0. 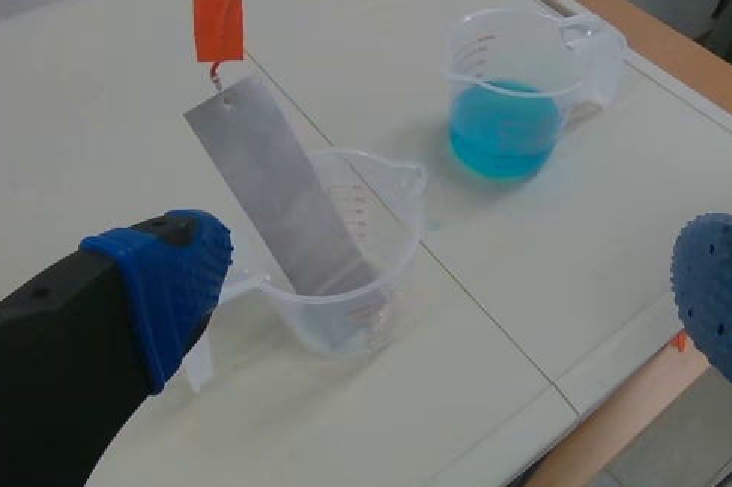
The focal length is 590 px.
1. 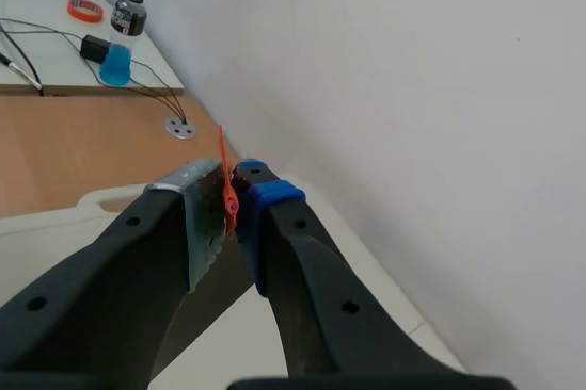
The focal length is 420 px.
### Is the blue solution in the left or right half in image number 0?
right

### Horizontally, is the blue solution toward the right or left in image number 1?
left

